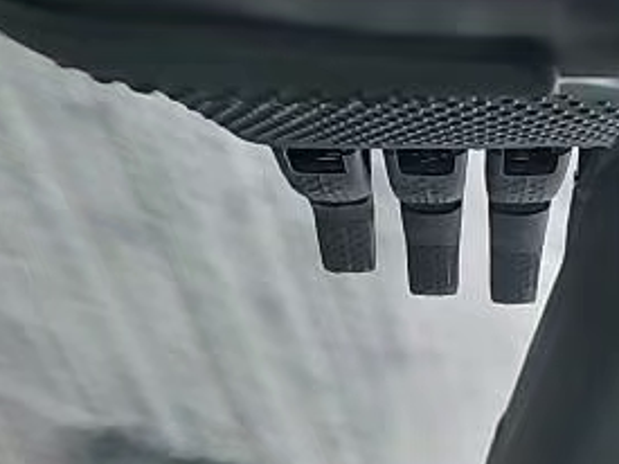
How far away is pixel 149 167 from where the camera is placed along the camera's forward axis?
2.163 feet

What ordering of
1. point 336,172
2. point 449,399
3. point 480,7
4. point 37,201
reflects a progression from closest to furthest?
point 480,7, point 336,172, point 37,201, point 449,399

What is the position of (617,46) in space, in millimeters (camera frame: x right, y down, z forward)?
(26, -16, 54)

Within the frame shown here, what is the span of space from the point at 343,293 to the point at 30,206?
30.2 cm

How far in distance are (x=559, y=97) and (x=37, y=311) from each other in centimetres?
61.2

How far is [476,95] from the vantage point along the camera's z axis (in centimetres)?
6.5

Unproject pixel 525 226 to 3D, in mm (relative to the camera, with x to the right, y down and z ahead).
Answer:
(51, -2, 159)

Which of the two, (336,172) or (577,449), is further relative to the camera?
(336,172)

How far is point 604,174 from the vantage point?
0.065 m

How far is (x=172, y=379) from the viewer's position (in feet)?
2.267

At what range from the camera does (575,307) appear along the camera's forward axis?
0.217 feet

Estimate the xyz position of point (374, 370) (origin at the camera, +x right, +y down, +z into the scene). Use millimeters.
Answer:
(75, 163, 801)

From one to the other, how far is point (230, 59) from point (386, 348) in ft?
2.509

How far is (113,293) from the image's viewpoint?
25.99 inches

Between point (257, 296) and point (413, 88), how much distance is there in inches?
26.17

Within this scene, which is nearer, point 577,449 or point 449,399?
point 577,449

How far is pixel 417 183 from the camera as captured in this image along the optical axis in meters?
0.162

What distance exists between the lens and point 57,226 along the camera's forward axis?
0.635 metres

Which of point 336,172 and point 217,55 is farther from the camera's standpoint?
point 336,172

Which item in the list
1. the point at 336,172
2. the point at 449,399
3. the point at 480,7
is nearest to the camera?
the point at 480,7

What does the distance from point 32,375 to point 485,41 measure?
64.5cm

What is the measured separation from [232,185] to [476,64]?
2.111ft

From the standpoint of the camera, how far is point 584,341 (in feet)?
0.211
